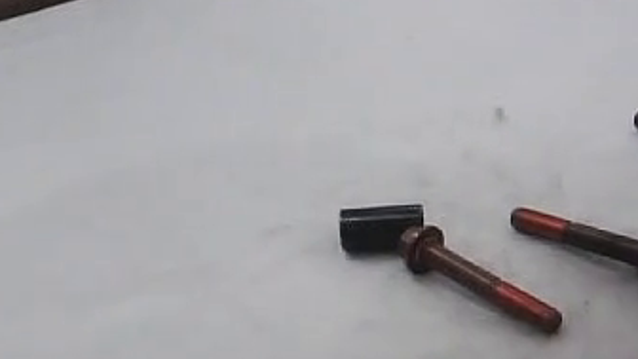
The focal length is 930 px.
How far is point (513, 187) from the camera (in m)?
0.420
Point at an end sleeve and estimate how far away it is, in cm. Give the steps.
Location: (382, 228)
Edge pixels: (341, 232), (420, 227)
Span in the image = √((420 − 341)² + (232 − 227)²) = 79 px
True span ≈ 3.4 cm
Depth = focal length × true span ÷ span in the image = 930 × 3.4 ÷ 79 = 40.0 cm
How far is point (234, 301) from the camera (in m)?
0.370
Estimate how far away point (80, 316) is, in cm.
37.1
